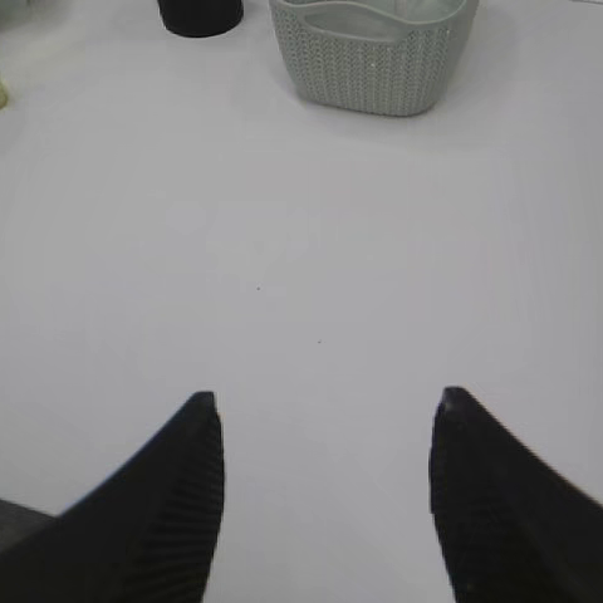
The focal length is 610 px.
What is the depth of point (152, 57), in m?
0.561
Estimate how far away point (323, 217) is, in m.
0.443
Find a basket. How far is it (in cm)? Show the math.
Position in the image: (372, 55)
Opposite edges: (283, 58), (459, 58)
Span in the image = 459 - 283 = 176 px
True span ≈ 13.5 cm
Distance = focal length · true span / span in the image = 610 · 13.5 / 176 = 46.8 cm
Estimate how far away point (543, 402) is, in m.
0.354
